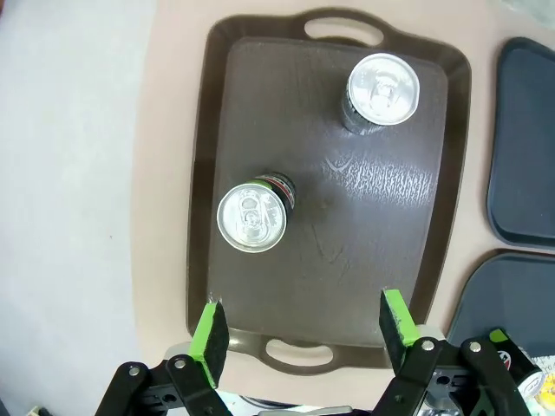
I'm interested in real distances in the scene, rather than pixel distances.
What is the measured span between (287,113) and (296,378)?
1.127ft

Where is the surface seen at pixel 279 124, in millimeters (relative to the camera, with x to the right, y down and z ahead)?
(2, -94, 327)

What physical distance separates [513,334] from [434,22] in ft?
1.436

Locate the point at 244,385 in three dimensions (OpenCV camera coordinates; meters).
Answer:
(-0.048, 0.251, 0.408)

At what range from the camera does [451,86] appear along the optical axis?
0.293m

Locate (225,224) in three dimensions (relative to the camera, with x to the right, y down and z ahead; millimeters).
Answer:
(-38, 9, 231)

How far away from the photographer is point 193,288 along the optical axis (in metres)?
0.362

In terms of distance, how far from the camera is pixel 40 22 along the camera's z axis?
1.355 feet

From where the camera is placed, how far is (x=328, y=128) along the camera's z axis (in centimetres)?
32.2

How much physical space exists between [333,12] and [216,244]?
0.290 m

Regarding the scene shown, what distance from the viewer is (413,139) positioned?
0.313m

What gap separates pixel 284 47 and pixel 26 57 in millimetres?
553

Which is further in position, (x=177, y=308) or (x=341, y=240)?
(x=177, y=308)

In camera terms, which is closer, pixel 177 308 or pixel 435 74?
pixel 435 74

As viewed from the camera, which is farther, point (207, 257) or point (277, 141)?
point (207, 257)

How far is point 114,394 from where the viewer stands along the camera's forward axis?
7.9cm

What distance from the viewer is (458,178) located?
0.976ft

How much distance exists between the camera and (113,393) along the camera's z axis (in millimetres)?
79

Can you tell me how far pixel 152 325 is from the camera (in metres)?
0.406

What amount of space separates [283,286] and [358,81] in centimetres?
24.7

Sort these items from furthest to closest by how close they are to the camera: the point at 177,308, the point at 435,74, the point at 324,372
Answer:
the point at 177,308 > the point at 324,372 > the point at 435,74

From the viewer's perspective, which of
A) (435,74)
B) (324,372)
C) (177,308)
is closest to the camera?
(435,74)

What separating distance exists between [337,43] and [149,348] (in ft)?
1.578
